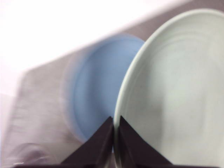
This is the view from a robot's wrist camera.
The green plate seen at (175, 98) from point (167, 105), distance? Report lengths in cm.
Approximately 1.2 cm

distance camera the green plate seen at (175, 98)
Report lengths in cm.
Approximately 16.5 cm

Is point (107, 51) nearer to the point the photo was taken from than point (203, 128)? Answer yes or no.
No

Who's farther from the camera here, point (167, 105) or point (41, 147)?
Point (41, 147)

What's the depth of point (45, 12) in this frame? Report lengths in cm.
Approximately 48.1 cm

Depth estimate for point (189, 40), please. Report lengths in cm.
Approximately 15.8 cm

